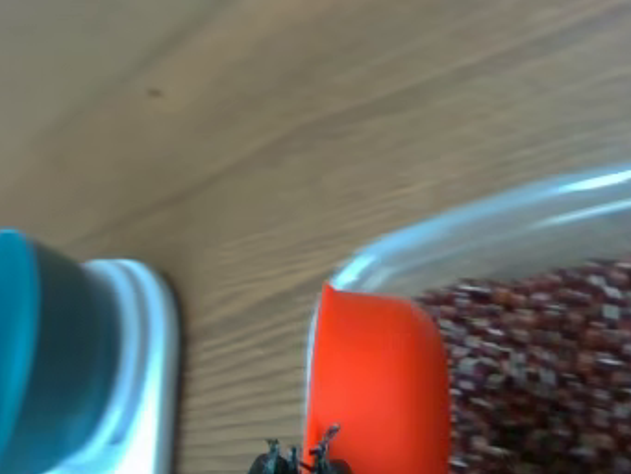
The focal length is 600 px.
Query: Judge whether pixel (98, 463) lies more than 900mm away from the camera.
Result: No.
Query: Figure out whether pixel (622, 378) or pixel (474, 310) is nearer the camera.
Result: Pixel (622, 378).
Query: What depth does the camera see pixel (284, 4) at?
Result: Approximately 434mm.
